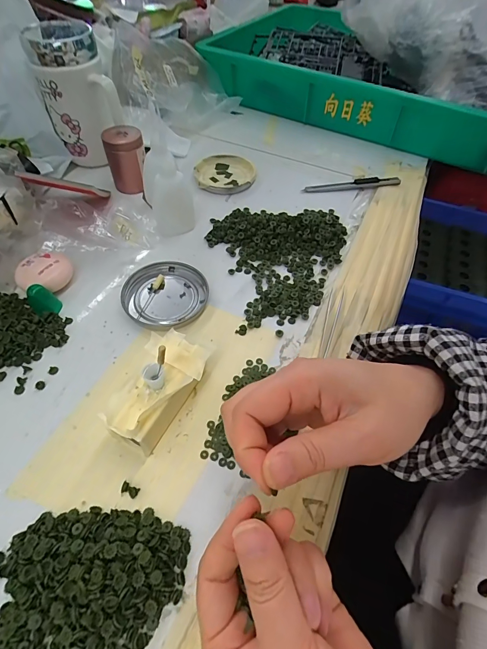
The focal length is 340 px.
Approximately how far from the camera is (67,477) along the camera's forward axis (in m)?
0.238

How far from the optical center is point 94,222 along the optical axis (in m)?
0.364

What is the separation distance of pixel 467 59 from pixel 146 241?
534 millimetres

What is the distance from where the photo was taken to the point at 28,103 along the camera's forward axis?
40.7cm

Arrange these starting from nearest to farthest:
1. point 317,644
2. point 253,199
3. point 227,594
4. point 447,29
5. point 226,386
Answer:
point 317,644
point 227,594
point 226,386
point 253,199
point 447,29

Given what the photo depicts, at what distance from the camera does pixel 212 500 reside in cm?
23.3

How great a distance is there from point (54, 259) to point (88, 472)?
19.7 cm

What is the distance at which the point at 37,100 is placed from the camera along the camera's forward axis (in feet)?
1.326

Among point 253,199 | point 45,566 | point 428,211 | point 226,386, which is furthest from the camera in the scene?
point 428,211

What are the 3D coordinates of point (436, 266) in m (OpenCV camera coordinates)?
(0.516, -0.156, 0.909)

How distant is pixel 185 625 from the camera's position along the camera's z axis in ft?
0.642

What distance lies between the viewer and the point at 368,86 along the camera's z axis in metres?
0.460

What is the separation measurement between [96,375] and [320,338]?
0.193 m

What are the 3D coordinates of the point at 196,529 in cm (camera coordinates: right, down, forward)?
(-3.0, 13.1, 22.2)

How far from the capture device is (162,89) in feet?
1.607

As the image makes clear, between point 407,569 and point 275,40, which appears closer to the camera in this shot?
point 407,569

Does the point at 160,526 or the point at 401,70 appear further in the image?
the point at 401,70

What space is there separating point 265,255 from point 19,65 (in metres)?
0.363

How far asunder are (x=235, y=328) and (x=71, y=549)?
19.1 cm

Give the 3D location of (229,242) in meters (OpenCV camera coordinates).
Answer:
(-0.015, -0.091, 0.376)

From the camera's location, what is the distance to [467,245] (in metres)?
0.957

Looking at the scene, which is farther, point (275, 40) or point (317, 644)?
point (275, 40)

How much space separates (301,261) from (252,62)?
36.4 cm
